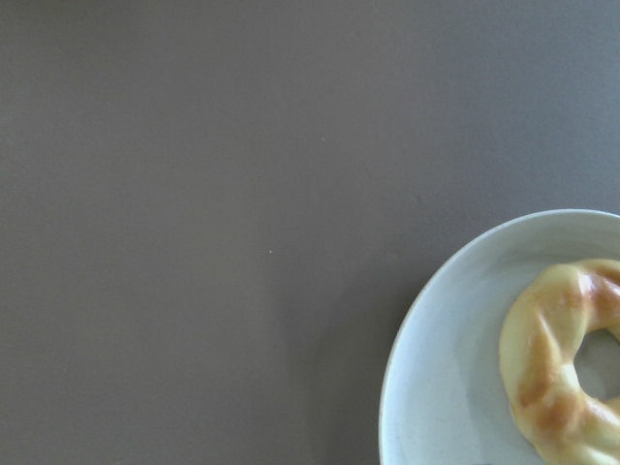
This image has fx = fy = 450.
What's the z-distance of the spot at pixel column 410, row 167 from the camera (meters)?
Close to 0.244 m.
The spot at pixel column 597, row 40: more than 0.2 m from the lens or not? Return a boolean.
true
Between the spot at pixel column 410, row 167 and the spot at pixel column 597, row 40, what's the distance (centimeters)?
Straight line: 14.9 cm.
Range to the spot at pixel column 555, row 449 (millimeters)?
203 mm from the camera.
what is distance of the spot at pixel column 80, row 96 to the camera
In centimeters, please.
About 22.9 cm from the camera.
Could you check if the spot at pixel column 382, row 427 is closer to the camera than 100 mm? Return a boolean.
false
